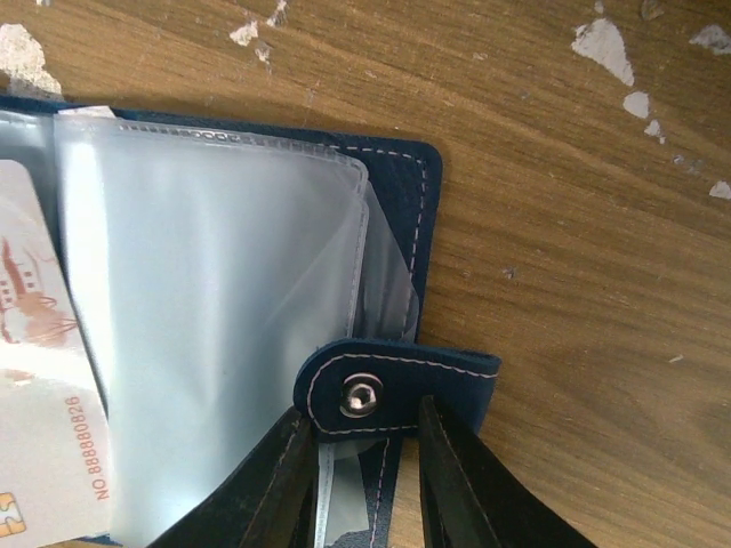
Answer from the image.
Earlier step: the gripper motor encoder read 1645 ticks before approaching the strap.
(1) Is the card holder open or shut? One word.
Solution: Open
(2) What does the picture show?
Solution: A dark gripper is at the snap strap of an open navy card holder with clear plastic sleeves, lying on a worn wooden surface.
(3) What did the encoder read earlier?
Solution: The encoder read 1645 ticks.
(4) what depth is the red-printed card at (46, 389) at
Reply in plain English.
Solution: I'd estimate 9.0cm.
(5) Depth-wise, the surface at (266, 493) or the surface at (562, 506): which comes first? Reply in plain English.
Solution: The surface at (266, 493) is nearer the lens.
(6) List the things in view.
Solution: Navy card holder, clear sleeves, printed card, snap strap, gripper fingers, wooden surface
